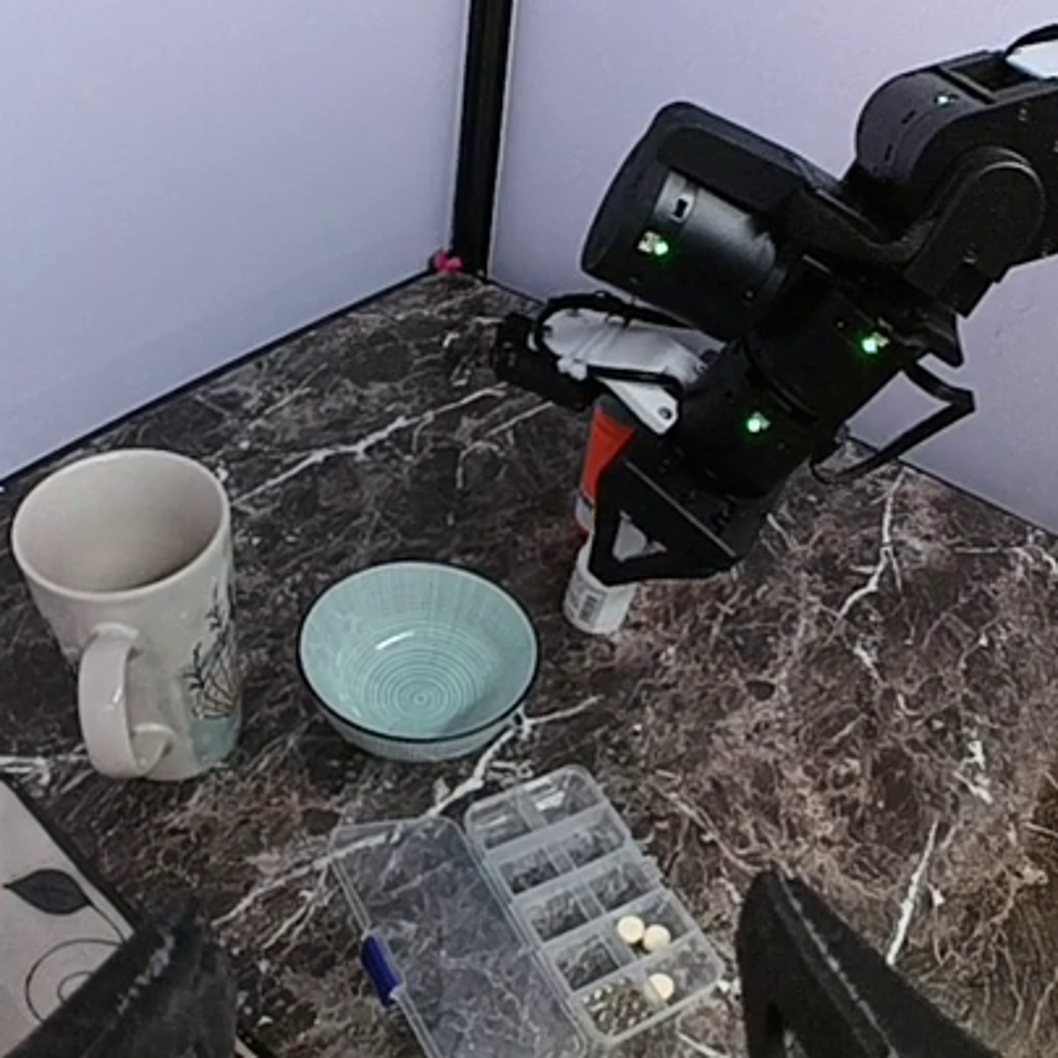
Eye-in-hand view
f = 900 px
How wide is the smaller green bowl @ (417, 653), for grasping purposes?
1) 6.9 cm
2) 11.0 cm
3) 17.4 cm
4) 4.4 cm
2
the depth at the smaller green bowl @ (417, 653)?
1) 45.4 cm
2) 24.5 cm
1
